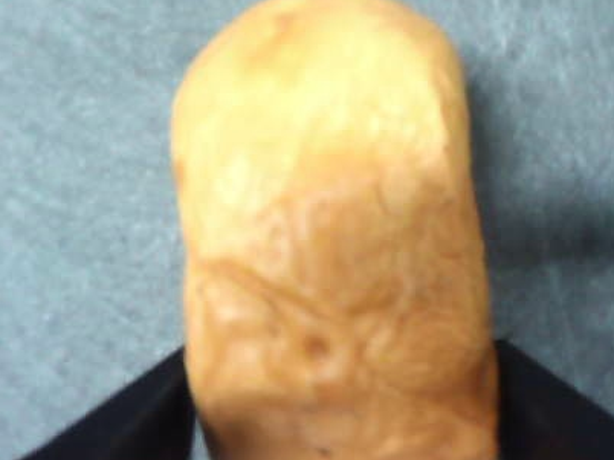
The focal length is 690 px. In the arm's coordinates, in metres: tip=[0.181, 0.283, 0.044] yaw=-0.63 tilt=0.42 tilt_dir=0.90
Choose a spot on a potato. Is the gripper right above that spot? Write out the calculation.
Potato: pixel (330, 251)
Going straight down, the gripper lands at: (347, 366)
Error right in the image: about -0.004 m
Error up in the image: about 0.021 m
Image right, in the arm's axes = (cos(yaw), sin(yaw)) = (cos(-0.63), sin(-0.63)) = (0.808, -0.589)
Image up, in the arm's axes = (-sin(yaw), cos(yaw)) = (0.589, 0.808)
Move = error right * image right + error up * image up = -0.004 * (0.808, -0.589) + 0.021 * (0.589, 0.808) = (0.009, 0.019) m
Goal = tip + move = (0.181, 0.283) + (0.009, 0.019) = (0.190, 0.302) m
Length of the move = sqrt(0.009^2 + 0.019^2) = 0.021 m
Lined up (within 0.02 m)? 0.021 >= 0.02, so no
